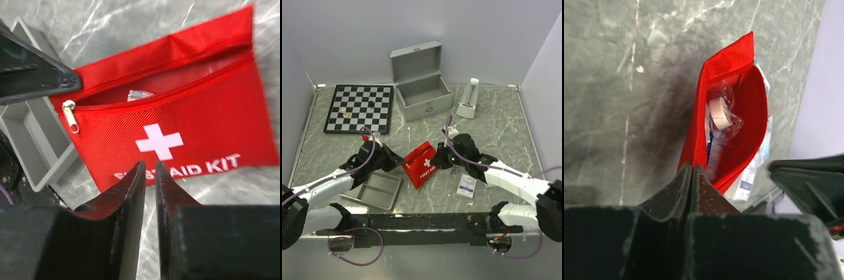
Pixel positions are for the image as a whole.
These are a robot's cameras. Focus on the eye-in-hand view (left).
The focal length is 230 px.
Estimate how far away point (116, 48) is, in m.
0.299
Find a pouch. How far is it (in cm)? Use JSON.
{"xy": [201, 117], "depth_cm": 17.2}
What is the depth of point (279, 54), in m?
0.208
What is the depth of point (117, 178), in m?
0.217
